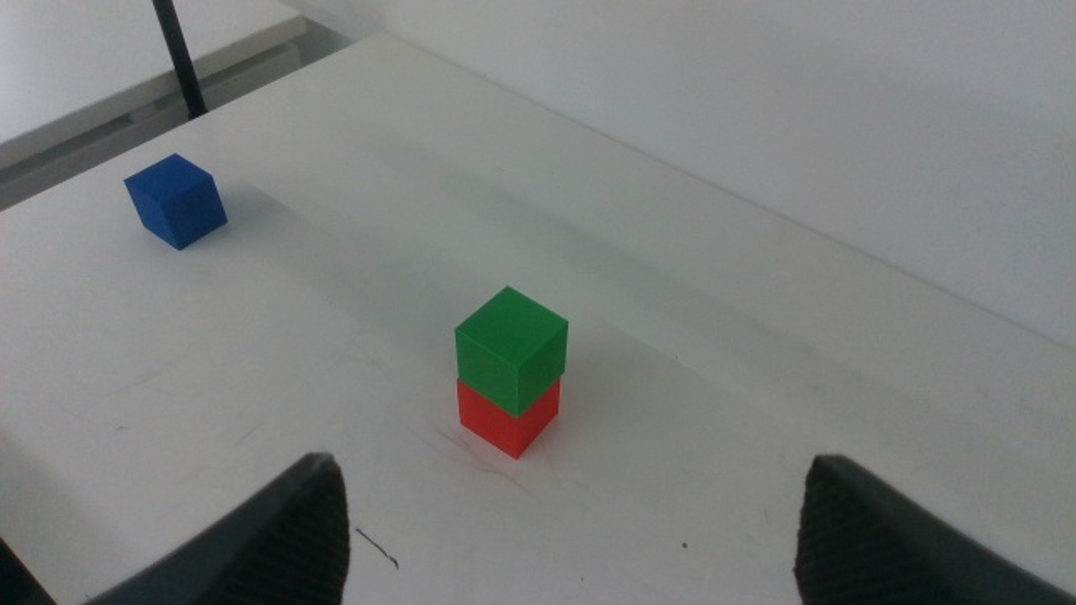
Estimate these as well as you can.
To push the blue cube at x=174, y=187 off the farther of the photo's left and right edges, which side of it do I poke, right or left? left
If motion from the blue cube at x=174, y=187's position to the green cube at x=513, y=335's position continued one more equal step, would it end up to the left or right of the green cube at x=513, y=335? right
